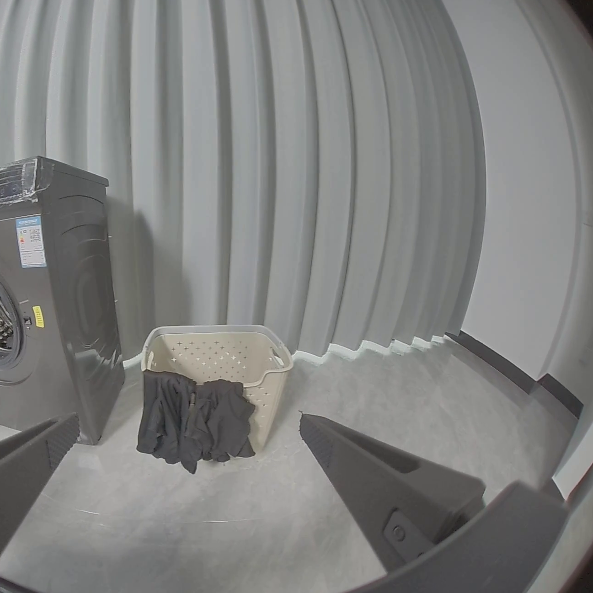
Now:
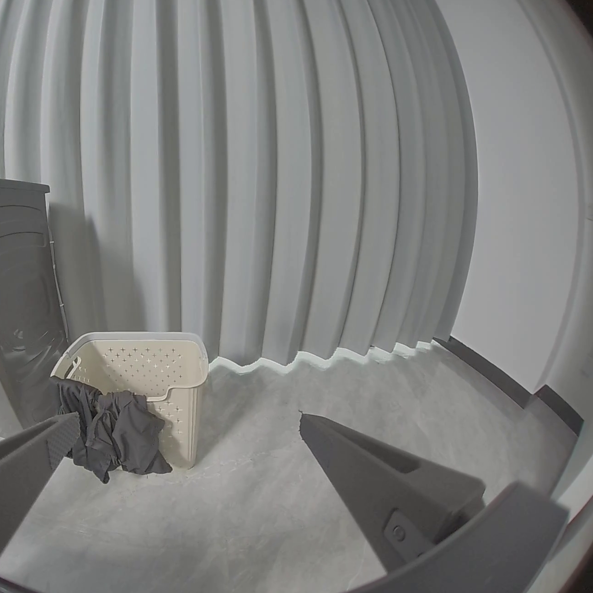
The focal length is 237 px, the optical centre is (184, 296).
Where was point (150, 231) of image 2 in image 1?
[204, 229]
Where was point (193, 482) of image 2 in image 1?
[265, 465]
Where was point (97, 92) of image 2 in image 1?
[154, 90]
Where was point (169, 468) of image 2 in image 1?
[252, 452]
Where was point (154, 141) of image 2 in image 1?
[211, 143]
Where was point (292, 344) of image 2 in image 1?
[327, 337]
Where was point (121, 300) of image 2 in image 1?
[170, 296]
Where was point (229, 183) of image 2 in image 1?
[277, 187]
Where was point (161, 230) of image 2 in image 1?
[215, 229]
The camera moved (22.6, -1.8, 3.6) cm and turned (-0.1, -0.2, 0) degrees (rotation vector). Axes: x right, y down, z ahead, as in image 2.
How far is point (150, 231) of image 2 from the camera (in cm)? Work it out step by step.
Match in image 1: (204, 229)
Lens distortion: small
Corrected for the turn = (204, 229) rotated by (0.1, 0.2, 0) degrees = (205, 229)
Parallax in x = 205 - 150 = 55 px
Pixels from centre = 205 - 184 = 21 px
Depth = (focal length · move right - pixels from centre · move ahead) / parallax = (237 · 22.6 - 21 · 3.6) / 55 = (5356.2 - 75.6) / 55 = 5280.6 / 55 = 96.0 cm
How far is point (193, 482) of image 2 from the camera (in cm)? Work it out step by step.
Match in image 1: (265, 465)
Lens distortion: too large to triangulate
Estimated depth ≈ 58.2 cm
